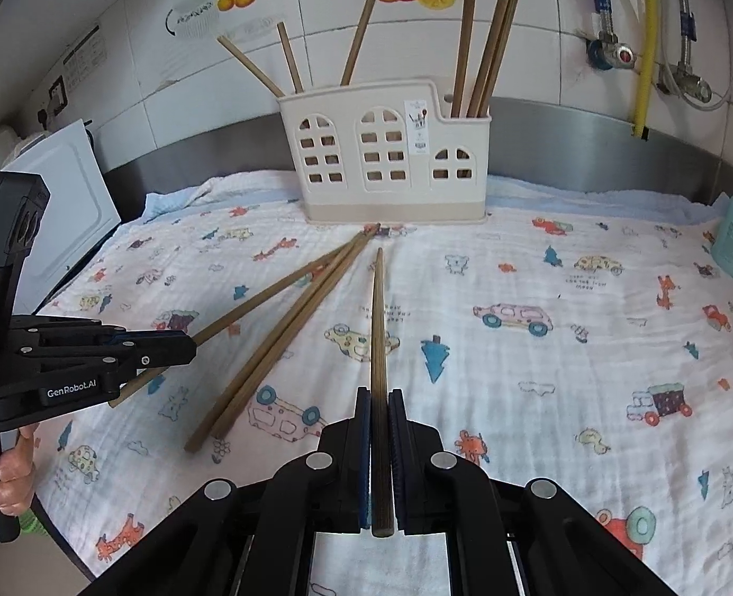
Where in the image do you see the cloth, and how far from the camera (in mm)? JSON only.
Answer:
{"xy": [588, 380], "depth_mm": 158}

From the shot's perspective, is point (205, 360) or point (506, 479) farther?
point (205, 360)

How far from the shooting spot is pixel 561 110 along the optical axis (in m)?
0.300

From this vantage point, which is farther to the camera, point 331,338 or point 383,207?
point 383,207

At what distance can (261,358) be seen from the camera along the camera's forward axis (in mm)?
204

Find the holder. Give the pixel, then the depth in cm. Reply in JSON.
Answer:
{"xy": [384, 161], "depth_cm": 27.8}

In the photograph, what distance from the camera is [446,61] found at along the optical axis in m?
0.320

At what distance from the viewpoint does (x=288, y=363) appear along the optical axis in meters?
0.201

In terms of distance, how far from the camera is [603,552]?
37 millimetres

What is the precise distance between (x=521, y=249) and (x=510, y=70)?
0.252m

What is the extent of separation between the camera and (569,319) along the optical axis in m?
0.195

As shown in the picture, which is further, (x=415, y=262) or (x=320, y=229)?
(x=320, y=229)

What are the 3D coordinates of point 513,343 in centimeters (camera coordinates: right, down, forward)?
(9.2, 2.8, 18.9)

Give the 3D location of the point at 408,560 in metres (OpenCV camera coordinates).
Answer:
(0.018, 0.113, 0.106)

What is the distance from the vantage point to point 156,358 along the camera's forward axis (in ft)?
0.508

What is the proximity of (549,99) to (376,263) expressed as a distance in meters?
0.329

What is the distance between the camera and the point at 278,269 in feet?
0.930

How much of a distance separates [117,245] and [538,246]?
0.597 metres

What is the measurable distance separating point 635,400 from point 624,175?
13.90 inches
